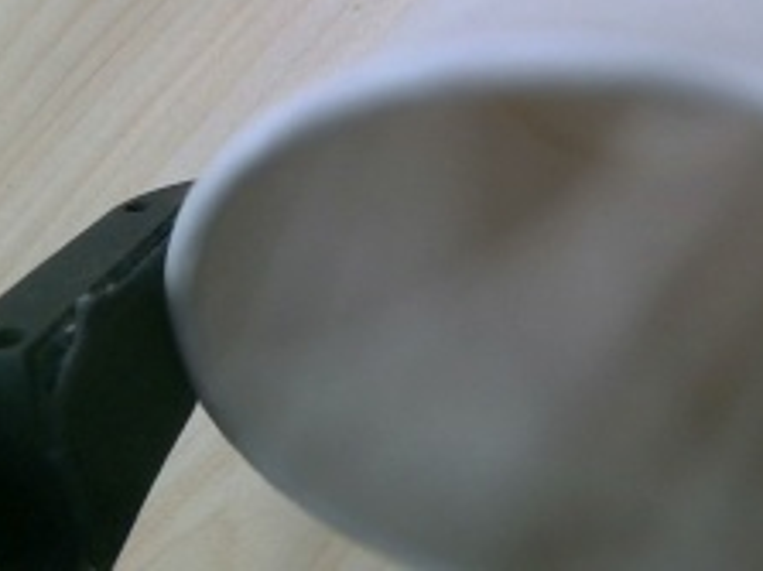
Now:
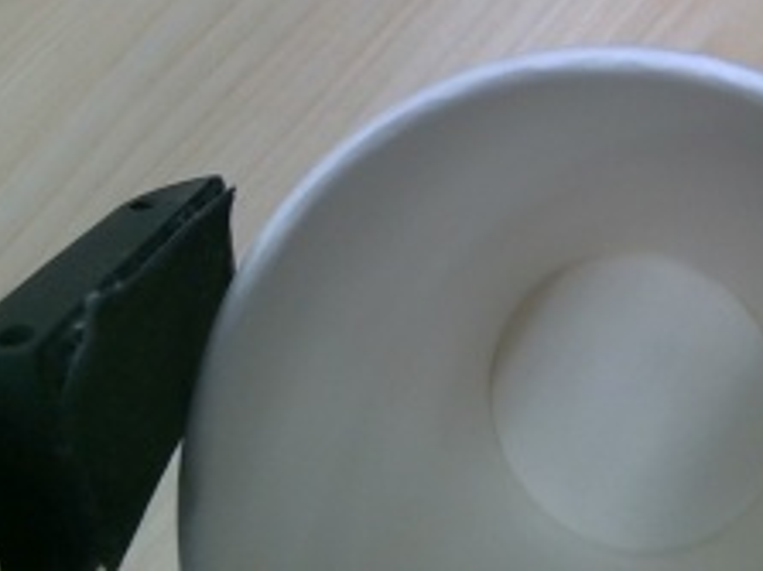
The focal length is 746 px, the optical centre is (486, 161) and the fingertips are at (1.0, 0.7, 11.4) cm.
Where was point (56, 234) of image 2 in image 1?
[2, 104]
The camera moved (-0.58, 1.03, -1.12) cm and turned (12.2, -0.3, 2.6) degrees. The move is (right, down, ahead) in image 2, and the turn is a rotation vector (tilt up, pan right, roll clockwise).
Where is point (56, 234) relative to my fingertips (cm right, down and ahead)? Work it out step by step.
Match in image 1: (2, 104)
Lens distortion: small
With the camera's turn undone = (2, 104) rotated by (-12.2, 0.3, -2.6) degrees = (4, 286)
Disparity in x = 4 - 56 = -52 px
Pixels from centre = 4 - 486 = -482 px
Depth = (focal length * move right - pixels from centre * move ahead) / disparity = (746 * (-0.58) - (-482) * (-1.12)) / (-52) = (-432.68 - 539.84) / (-52) = -972.52 / (-52) = 18.7 cm
Right of the camera = (x - centre x) * depth / focal length = (56 - 486) * 18.7 / 746 = -10.8 cm
Down from the camera = (y - centre y) * depth / focal length = (234 - 161) * 18.7 / 746 = 1.8 cm
Offset = (right, down, depth) - fingertips = (-10.8, 1.8, 18.7) - (1.0, 0.7, 11.4) = (-11.8, 1.1, 7.3) cm
Between the fingers? no
